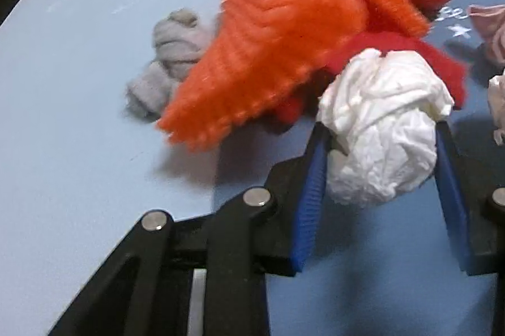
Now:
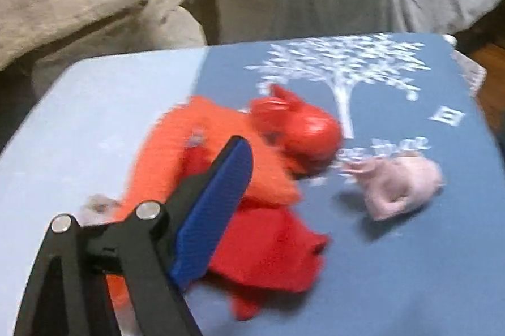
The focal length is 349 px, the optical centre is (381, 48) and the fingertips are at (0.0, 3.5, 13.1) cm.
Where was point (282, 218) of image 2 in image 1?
[414, 44]
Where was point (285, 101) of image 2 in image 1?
out of view
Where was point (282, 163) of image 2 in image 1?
out of view
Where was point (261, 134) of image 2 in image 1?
out of view
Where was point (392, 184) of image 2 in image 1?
out of view
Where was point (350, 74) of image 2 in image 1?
out of view
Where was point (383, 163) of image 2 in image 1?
out of view
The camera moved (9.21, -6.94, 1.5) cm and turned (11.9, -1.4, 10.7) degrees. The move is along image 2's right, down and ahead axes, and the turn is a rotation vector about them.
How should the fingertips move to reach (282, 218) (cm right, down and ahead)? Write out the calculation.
In image 1: (414, 44)
Lens distortion: too large to triangulate
Estimated depth ≈ 19.4 cm
Right of the camera ≈ -6.2 cm
Down from the camera ≈ 10.7 cm
Offset = (right, down, depth) - fingertips = (-6.2, 10.7, 19.4) - (0.0, 3.5, 13.1) = (-6.2, 7.2, 6.3) cm
Between the fingers? no
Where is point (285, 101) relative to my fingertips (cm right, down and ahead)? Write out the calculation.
In image 1: out of view, so can't triangulate
Estimated depth ≈ 28.0 cm
Right of the camera ≈ -8.0 cm
Down from the camera ≈ 4.4 cm
Offset = (right, down, depth) - fingertips = (-8.0, 4.4, 28.0) - (0.0, 3.5, 13.1) = (-8.0, 0.9, 14.9) cm
Between the fingers? no
